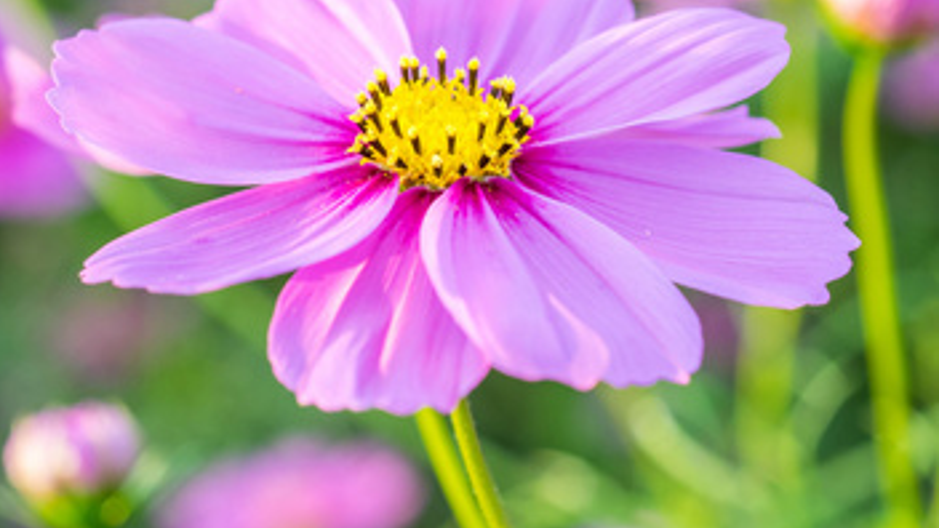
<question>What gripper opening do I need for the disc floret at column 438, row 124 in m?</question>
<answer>roughly 0.018 m</answer>
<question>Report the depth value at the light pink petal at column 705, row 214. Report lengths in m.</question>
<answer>roughly 0.212 m</answer>
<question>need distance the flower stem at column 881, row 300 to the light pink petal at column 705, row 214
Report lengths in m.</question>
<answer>roughly 0.071 m</answer>
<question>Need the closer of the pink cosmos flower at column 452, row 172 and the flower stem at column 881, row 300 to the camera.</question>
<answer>the pink cosmos flower</answer>
